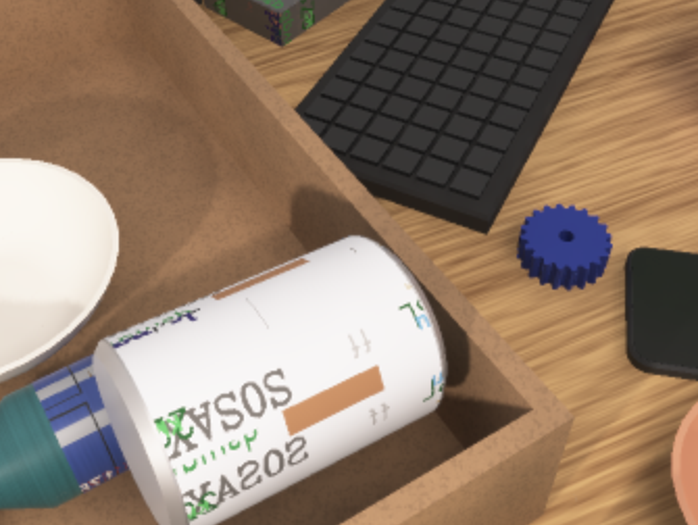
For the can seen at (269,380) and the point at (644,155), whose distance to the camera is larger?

the point at (644,155)

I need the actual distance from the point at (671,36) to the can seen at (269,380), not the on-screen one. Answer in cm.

40.5 centimeters

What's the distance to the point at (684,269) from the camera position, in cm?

44.7 centimeters

